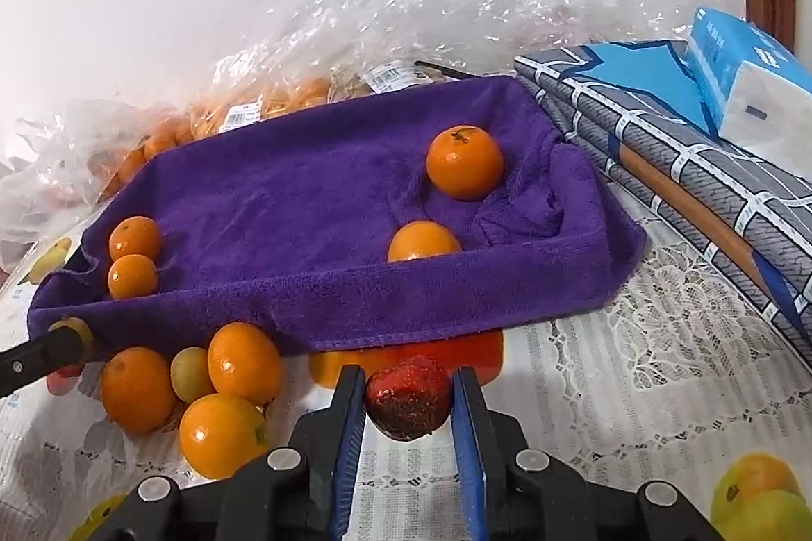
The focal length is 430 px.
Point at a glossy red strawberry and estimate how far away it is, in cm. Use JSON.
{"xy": [408, 398], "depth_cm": 10.2}
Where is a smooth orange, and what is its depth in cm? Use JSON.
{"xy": [462, 160], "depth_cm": 21.8}
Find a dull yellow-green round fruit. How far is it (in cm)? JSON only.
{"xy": [189, 367], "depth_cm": 16.3}
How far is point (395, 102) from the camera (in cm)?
30.8
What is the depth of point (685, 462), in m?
0.11
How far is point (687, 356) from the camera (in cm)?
13.9
